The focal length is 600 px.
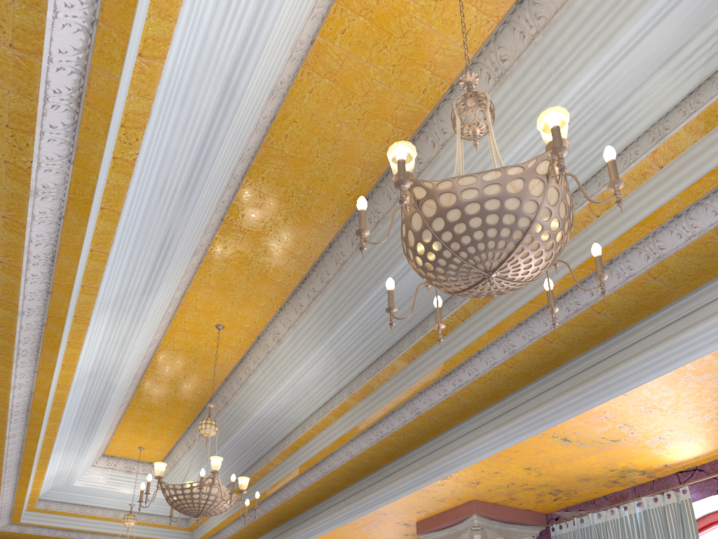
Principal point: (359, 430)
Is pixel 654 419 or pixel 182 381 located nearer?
pixel 654 419

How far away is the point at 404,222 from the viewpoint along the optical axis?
2.37m

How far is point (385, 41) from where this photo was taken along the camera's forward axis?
3592 mm

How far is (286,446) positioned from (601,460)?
3.61m

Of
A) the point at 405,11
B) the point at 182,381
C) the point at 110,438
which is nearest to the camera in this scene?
the point at 405,11

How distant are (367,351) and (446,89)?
237 centimetres

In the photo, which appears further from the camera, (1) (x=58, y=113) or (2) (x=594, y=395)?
(2) (x=594, y=395)

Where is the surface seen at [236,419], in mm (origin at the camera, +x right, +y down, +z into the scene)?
(-1542, -148, 7570)

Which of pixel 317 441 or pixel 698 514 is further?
pixel 317 441

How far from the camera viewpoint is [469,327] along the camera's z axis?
4.73 m

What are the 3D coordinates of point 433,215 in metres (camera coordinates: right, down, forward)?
(0.28, -0.81, 2.25)

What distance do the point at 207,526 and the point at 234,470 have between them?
1.97m

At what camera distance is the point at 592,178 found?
3666 millimetres

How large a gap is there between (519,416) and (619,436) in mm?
802

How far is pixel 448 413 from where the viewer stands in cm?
567

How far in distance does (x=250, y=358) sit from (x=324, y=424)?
45.2 inches

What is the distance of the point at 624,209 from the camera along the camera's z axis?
3.60m

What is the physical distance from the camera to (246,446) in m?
8.08

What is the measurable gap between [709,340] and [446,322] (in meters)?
1.90

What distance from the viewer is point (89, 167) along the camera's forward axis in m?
3.15

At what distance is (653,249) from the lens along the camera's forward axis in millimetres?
3650

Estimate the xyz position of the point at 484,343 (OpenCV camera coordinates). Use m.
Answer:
(0.99, -0.69, 4.74)

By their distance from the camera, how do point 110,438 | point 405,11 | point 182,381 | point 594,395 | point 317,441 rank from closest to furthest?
point 405,11
point 594,395
point 317,441
point 182,381
point 110,438
